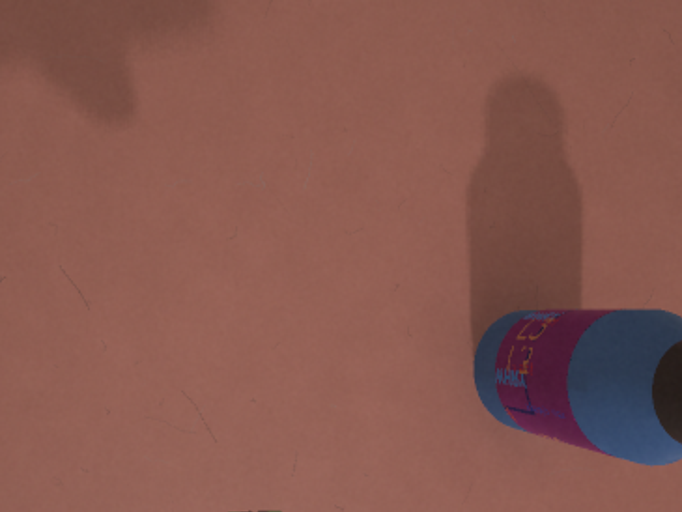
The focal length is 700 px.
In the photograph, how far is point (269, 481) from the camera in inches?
9.39

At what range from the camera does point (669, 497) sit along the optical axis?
0.952ft

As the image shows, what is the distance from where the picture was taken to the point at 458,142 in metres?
0.273

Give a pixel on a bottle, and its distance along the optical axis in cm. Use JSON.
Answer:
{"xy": [630, 384], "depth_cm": 19.9}

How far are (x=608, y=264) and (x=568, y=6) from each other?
0.106 metres

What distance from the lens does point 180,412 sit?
23.0 centimetres

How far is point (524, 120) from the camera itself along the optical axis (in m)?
0.283

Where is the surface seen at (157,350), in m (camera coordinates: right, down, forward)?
(-0.062, 0.032, 0.230)

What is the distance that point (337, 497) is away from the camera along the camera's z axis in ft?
0.806

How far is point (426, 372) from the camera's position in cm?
26.1

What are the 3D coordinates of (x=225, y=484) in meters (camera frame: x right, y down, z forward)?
(-0.040, 0.078, 0.233)

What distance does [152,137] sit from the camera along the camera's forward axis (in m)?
0.235
